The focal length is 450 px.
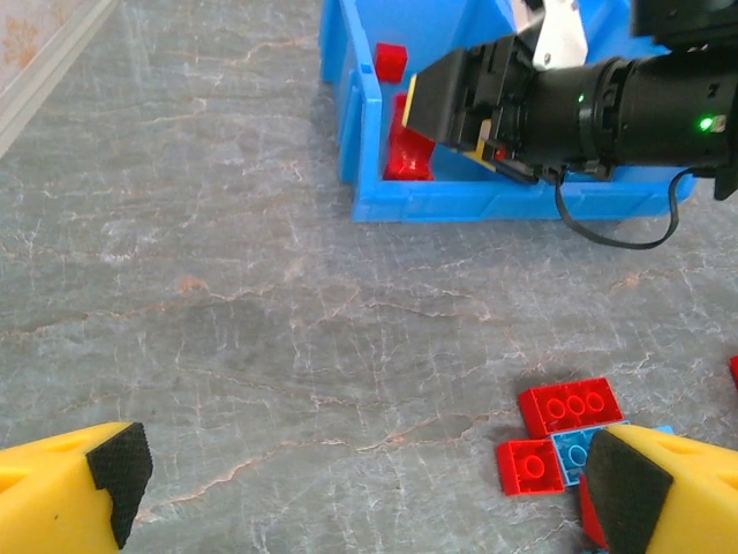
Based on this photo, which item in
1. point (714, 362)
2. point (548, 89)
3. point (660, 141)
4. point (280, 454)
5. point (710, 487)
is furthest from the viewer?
point (714, 362)

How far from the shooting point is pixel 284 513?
0.874ft

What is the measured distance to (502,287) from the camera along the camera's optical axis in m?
0.38

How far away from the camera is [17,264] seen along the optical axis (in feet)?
1.02

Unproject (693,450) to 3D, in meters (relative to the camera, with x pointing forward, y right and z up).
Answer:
(0.077, 0.056, -0.029)

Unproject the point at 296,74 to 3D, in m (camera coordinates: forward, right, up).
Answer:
(0.469, -0.069, 0.212)

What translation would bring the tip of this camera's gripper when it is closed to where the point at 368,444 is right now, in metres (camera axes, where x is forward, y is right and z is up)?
(0.202, 0.002, -0.074)

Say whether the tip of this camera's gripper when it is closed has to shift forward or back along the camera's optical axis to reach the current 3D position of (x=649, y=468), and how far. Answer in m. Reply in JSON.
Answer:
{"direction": "back", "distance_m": 0.018}

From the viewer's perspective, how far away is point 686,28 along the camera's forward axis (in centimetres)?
19.8

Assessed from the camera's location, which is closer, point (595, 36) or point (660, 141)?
point (660, 141)

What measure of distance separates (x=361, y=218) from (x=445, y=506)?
0.21 meters

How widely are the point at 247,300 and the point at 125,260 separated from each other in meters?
0.09

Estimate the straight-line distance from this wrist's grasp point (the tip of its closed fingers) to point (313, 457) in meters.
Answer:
0.21

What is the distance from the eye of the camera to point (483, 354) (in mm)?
345

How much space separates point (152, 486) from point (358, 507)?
0.12 meters

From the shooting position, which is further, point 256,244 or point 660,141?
point 256,244

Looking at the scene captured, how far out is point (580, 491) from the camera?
0.30 m

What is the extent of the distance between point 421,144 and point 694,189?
333 mm

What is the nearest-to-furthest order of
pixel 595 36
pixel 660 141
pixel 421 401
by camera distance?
pixel 660 141, pixel 421 401, pixel 595 36

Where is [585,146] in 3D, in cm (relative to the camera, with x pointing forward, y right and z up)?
(25.0, 12.3, 7.3)

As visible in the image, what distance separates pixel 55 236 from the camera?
0.33m

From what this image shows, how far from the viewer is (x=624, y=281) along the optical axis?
40.9cm

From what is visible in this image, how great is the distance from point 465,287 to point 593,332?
113 mm

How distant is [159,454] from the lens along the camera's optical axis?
270 mm

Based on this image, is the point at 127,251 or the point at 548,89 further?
the point at 127,251

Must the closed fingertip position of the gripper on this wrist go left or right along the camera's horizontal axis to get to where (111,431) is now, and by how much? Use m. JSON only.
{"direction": "left", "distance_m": 0.048}

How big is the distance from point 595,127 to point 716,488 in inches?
8.80
